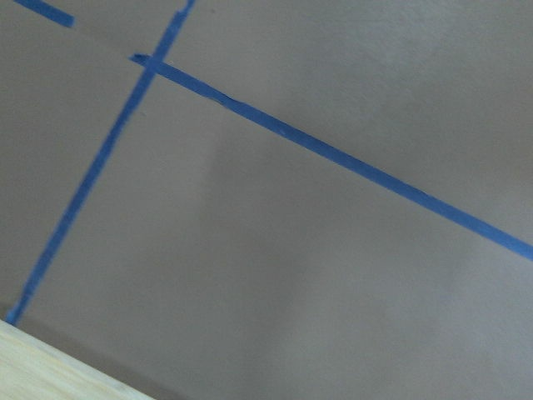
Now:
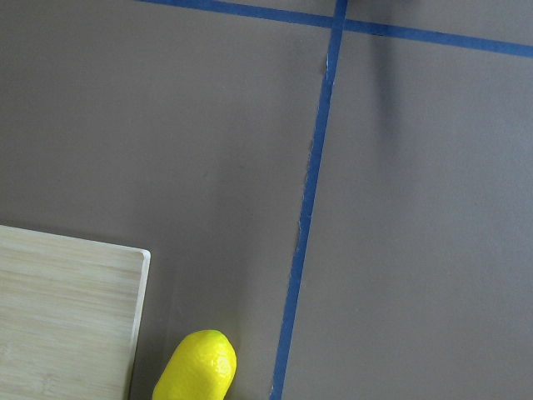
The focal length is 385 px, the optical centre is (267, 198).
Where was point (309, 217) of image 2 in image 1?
out of view
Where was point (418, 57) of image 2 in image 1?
out of view
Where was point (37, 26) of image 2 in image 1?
[280, 187]
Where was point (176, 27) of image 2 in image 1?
[444, 243]
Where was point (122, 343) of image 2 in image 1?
out of view
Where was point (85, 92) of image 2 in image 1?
[314, 286]
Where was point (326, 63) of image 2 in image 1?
out of view
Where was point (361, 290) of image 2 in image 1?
out of view
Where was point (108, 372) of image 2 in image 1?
out of view
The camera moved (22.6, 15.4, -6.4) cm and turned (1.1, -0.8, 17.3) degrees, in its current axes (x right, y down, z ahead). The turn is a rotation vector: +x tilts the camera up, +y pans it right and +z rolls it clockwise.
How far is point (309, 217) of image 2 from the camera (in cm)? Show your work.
Same point in image 1: out of view, so can't triangulate
Estimated depth ≈ 34.2 cm
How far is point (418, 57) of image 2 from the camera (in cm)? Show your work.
Same point in image 1: out of view, so can't triangulate
Estimated depth ≈ 34.3 cm
